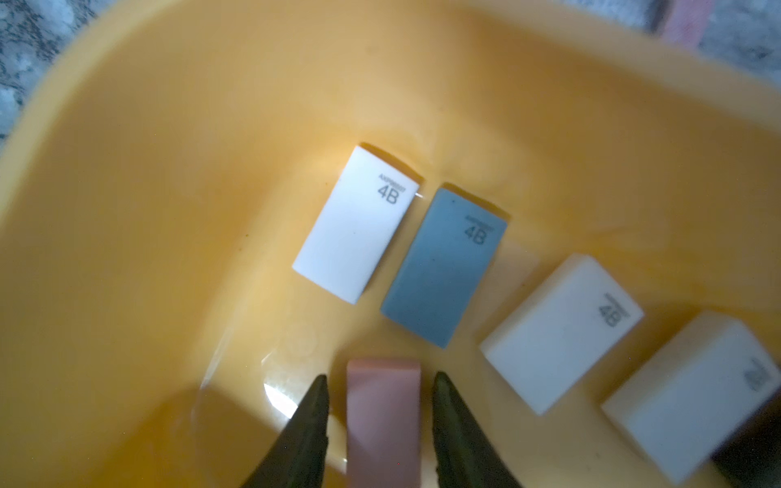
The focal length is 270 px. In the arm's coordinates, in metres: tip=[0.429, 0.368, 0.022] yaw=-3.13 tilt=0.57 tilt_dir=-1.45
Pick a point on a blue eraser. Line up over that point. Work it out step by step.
Blue eraser: pixel (451, 251)
Going straight down, the gripper lands at: (382, 393)
Error right in the image ≈ 0.024 m
Error up in the image ≈ 0.046 m
Image right, in the arm's axes = (cos(yaw), sin(yaw)) = (cos(-3.13), sin(-3.13)) = (-1.000, -0.012)
Image up, in the arm's axes = (-sin(yaw), cos(yaw)) = (0.012, -1.000)
Move = error right · image right + error up · image up = 0.024 · (-1.000, -0.012) + 0.046 · (0.012, -1.000) = (-0.023, -0.046) m
Goal = tip + move = (0.429, 0.368) + (-0.023, -0.046) = (0.406, 0.322) m
Length of the move = √((-0.023)² + (-0.046)²) = 0.051 m
Lined up before moving (within 0.02 m)? 0.051 ≥ 0.02, so no
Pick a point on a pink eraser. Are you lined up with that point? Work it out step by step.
Pink eraser: pixel (383, 382)
Going straight down, the gripper lands at: (382, 393)
Error right in the image ≈ 0.001 m
Error up in the image ≈ 0.006 m
Image right, in the arm's axes = (cos(yaw), sin(yaw)) = (cos(-3.13), sin(-3.13)) = (-1.000, -0.012)
Image up, in the arm's axes = (-sin(yaw), cos(yaw)) = (0.012, -1.000)
Move = error right · image right + error up · image up = 0.001 · (-1.000, -0.012) + 0.006 · (0.012, -1.000) = (-0.001, -0.006) m
Goal = tip + move = (0.429, 0.368) + (-0.001, -0.006) = (0.428, 0.362) m
Length of the move = √((-0.001)² + (-0.006)²) = 0.006 m
Lined up (within 0.02 m)? 0.006 < 0.02, so yes
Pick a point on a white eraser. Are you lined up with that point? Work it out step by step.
White eraser: pixel (576, 316)
Going straight down, the gripper lands at: (382, 393)
Error right in the image ≈ 0.060 m
Error up in the image ≈ 0.027 m
Image right, in the arm's axes = (cos(yaw), sin(yaw)) = (cos(-3.13), sin(-3.13)) = (-1.000, -0.012)
Image up, in the arm's axes = (-sin(yaw), cos(yaw)) = (0.012, -1.000)
Move = error right · image right + error up · image up = 0.060 · (-1.000, -0.012) + 0.027 · (0.012, -1.000) = (-0.060, -0.028) m
Goal = tip + move = (0.429, 0.368) + (-0.060, -0.028) = (0.369, 0.340) m
Length of the move = √((-0.060)² + (-0.028)²) = 0.066 m
Lined up (within 0.02 m)? 0.066 ≥ 0.02, so no
